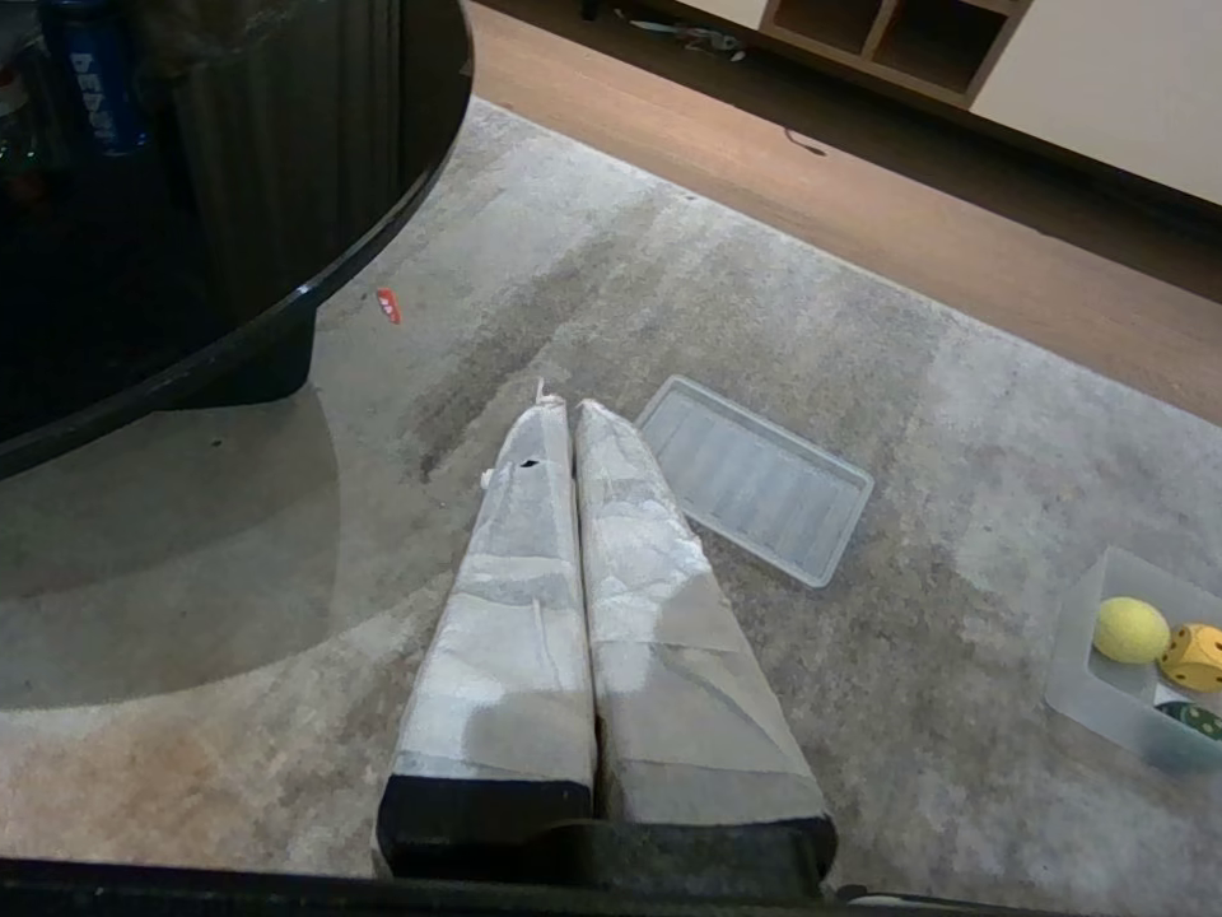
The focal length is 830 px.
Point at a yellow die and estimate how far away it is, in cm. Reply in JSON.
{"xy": [1206, 660], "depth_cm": 80.1}
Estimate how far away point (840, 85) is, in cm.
155.7
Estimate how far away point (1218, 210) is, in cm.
133.0
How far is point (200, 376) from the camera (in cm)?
39.6
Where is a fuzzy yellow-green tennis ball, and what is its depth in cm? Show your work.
Position in the image: (1132, 628)
Endpoints: (1126, 663), (1139, 600)
Apparent size = √((1139 - 1126)² + (663 - 600)²) = 64 px
Real size ≈ 6.4 cm
Depth = focal length × real size / apparent size = 830 × 6.4 / 64 = 83.0 cm
